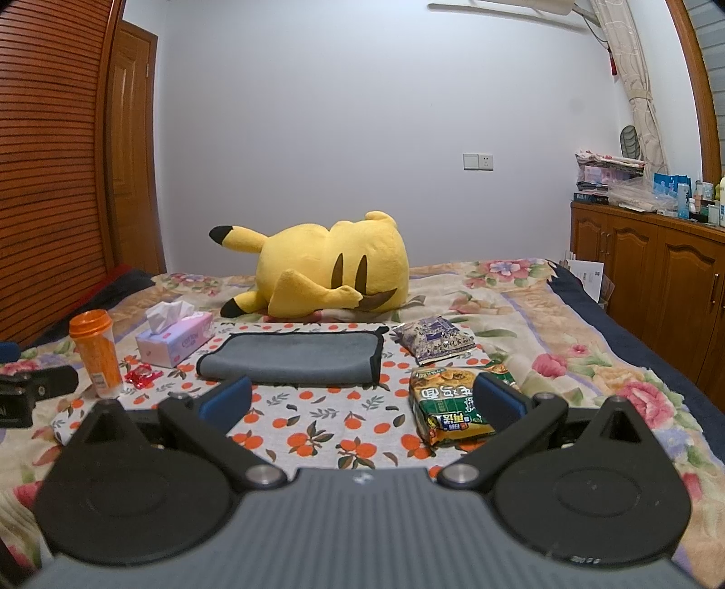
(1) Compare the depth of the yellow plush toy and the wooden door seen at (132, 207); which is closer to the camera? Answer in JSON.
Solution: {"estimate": "yellow plush toy"}
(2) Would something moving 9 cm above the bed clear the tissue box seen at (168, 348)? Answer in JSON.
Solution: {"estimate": true}
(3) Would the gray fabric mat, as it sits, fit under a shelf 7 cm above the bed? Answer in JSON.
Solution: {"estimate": true}
